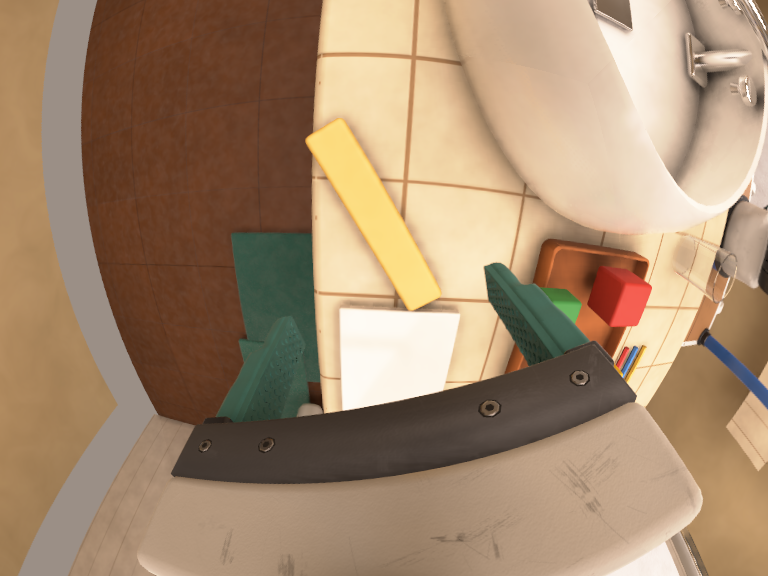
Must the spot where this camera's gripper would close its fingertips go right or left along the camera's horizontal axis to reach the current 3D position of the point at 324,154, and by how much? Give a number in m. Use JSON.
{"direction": "left", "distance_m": 0.055}

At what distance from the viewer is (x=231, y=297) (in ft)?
4.35

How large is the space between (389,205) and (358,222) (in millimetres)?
32

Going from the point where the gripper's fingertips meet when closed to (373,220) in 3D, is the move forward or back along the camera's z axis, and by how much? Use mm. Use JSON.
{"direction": "forward", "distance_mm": 116}

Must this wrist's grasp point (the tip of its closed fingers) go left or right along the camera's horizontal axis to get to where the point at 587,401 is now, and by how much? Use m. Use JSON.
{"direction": "right", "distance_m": 0.037}

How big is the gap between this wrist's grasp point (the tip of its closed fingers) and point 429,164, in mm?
168

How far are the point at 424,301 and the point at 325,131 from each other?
0.19m

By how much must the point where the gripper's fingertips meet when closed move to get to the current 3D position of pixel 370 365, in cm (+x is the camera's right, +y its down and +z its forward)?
(-1.8, 8.0, 19.0)

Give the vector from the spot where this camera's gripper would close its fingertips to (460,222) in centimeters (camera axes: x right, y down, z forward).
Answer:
(7.2, -7.4, 13.1)

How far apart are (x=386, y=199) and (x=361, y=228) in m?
0.04

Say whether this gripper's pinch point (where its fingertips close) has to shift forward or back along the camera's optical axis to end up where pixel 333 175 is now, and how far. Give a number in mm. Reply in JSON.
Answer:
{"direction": "forward", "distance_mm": 98}

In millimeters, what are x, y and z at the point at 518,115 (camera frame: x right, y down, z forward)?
(102, -130, 187)

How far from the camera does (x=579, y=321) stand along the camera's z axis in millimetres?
329

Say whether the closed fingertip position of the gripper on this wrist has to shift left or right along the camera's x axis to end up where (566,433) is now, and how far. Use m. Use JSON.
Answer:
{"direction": "right", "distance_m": 0.030}

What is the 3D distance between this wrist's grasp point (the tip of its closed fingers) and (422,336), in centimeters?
18.3

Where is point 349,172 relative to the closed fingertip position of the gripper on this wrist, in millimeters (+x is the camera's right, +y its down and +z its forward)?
(-33, -111, 97)

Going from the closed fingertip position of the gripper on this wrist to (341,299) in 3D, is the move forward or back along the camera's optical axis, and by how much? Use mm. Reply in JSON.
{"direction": "forward", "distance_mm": 166}

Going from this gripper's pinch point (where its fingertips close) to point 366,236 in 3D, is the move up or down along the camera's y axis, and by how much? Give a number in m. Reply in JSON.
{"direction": "up", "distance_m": 0.058}

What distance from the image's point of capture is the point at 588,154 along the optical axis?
0.514 feet

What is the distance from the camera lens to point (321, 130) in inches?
9.19
